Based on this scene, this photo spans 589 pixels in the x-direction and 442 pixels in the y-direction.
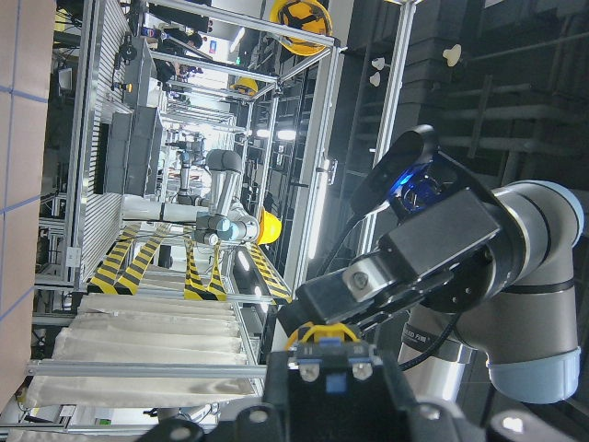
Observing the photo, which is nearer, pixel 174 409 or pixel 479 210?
pixel 479 210

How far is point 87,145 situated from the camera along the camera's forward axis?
1.619 meters

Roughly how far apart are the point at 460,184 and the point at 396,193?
0.047 m

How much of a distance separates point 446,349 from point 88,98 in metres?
1.574

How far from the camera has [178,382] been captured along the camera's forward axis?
86.14 inches

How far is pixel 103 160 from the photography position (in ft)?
5.858

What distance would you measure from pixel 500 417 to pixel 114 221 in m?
2.699

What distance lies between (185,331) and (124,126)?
5.114 feet

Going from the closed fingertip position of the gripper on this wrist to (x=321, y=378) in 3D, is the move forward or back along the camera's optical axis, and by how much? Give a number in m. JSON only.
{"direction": "back", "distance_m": 0.044}

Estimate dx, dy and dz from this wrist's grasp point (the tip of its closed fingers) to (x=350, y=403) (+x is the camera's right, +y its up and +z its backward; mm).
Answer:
(3, 6, 40)

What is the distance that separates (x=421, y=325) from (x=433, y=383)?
65 mm

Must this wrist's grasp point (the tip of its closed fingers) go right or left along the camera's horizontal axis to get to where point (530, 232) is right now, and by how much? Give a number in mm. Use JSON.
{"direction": "right", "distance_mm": 151}

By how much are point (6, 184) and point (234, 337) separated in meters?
2.224

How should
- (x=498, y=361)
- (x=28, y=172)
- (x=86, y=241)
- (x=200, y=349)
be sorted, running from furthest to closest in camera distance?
(x=200, y=349) → (x=86, y=241) → (x=28, y=172) → (x=498, y=361)

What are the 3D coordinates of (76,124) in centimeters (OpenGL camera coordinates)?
(-81.5, 36.2, -157.8)

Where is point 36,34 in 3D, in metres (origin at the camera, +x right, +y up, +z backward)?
(-0.565, 0.408, -0.920)

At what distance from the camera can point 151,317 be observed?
2915 millimetres

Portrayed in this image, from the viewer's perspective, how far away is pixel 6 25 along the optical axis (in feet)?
2.519

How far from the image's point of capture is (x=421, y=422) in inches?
3.90

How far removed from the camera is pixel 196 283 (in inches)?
74.68

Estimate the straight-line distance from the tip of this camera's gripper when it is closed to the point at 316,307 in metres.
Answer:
0.043

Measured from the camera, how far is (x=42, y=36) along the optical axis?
960 millimetres

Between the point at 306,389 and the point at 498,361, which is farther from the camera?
the point at 498,361

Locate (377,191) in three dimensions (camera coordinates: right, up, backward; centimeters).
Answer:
(5.9, 2.2, -31.3)

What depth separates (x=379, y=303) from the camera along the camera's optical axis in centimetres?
21.3

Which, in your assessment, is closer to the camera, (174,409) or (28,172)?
(28,172)

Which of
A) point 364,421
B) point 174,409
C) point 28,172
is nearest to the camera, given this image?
point 364,421
